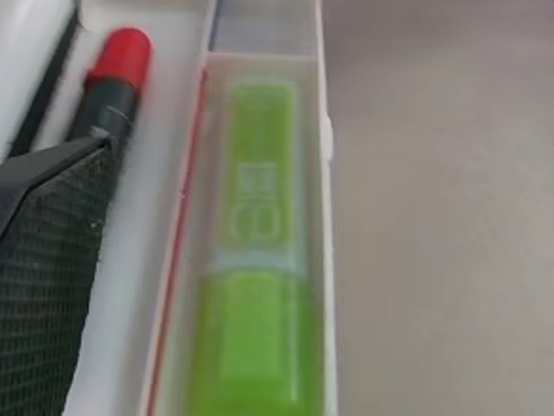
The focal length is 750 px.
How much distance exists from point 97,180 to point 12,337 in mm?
31

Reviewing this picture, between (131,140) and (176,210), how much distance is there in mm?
32

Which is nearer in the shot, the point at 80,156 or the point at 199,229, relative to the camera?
the point at 80,156

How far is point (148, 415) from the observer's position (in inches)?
6.60

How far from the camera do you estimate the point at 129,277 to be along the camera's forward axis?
0.633 ft

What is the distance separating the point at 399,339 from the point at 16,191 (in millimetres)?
128

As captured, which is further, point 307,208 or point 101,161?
point 307,208

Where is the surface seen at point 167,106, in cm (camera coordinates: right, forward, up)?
(-3.4, 23.5, 3.2)

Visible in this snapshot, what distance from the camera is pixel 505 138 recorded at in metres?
0.238

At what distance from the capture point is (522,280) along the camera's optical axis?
199 millimetres

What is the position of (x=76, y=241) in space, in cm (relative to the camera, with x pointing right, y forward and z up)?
(-2.3, 8.9, -0.4)

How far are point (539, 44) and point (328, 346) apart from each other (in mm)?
167

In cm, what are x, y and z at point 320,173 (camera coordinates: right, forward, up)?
(1.2, 20.0, 1.0)

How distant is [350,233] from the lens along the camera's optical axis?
0.687ft

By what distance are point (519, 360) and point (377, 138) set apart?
3.29 inches

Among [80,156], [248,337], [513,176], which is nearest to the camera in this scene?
[80,156]

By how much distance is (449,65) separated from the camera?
26.3cm

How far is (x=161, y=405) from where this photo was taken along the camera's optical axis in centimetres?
16.9

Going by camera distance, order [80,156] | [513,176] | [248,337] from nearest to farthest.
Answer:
1. [80,156]
2. [248,337]
3. [513,176]

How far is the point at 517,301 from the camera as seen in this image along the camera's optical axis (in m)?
0.194

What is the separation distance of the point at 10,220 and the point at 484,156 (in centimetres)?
18.5

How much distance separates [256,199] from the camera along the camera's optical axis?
19.3 cm
